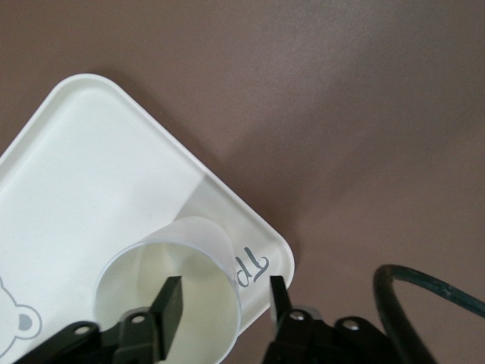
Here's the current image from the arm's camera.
Question: Tell me the up/down offset of the white cup located at <204, 298> relative to the end effector's line of sight in the wrist image. Report lengths in centimetres. Answer in JSON. Positive means up.
Answer: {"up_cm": -2.9}

Question: Test item: indicate whether the white cup located at <204, 298> is located left or right of the gripper. Answer in JSON.
Answer: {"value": "left"}

Question: Along the line the hand is pointing, how far ahead of the fingertips does the white cup located at <204, 298> lie? Report lengths in centimetres. Answer in JSON.
Answer: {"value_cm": 4.5}

Question: To grab the grey lettering located at <247, 265>, do I steer left or right? Answer in JSON.
Answer: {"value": "right"}

Question: depth of the grey lettering located at <247, 265>
Report lengths in centimetres. Answer in JSON.
Answer: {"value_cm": 23.0}

